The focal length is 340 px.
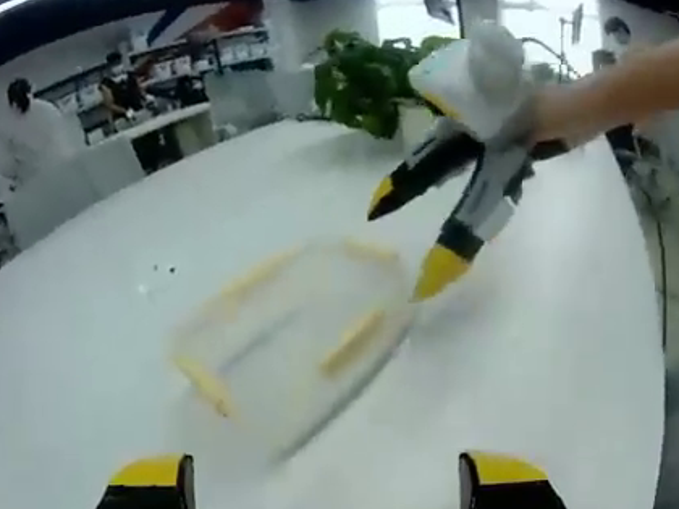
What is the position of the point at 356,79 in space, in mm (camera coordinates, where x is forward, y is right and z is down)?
(651, 38, -366)

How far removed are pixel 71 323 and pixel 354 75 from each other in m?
0.671

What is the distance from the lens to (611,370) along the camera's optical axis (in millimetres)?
232

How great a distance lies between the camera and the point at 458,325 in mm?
306

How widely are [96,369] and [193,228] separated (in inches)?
11.77

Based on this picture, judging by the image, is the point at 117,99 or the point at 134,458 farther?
the point at 117,99

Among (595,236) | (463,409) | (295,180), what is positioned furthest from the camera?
(295,180)

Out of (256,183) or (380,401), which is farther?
(256,183)

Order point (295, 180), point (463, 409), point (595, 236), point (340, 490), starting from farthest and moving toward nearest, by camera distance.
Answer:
point (295, 180), point (595, 236), point (463, 409), point (340, 490)

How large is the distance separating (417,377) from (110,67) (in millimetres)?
5083

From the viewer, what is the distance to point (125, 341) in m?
0.324

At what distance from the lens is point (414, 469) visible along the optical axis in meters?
0.196

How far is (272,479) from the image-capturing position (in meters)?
0.197

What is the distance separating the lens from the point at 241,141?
3.483ft

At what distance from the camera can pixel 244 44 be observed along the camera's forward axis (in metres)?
4.592

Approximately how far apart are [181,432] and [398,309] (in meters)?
0.231

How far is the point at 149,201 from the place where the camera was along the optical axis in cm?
70.2

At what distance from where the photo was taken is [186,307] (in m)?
0.363

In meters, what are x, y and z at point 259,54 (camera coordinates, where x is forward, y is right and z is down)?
(4.803, -1.241, -3.306)

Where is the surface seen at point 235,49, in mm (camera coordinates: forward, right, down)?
(4512, -1563, -3272)

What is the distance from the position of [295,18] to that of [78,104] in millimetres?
3855

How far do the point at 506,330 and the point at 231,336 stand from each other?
26.8cm

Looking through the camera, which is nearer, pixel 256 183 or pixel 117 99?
pixel 256 183
